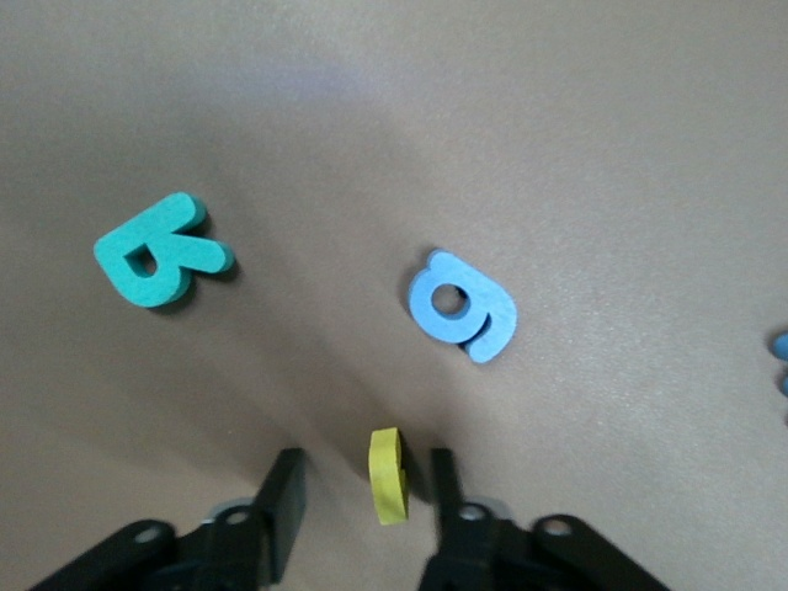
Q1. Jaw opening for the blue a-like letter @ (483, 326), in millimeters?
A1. 23 millimeters

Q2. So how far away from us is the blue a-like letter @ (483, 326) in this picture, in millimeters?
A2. 144 millimeters

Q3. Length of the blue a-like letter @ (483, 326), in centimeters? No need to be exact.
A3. 3 centimeters

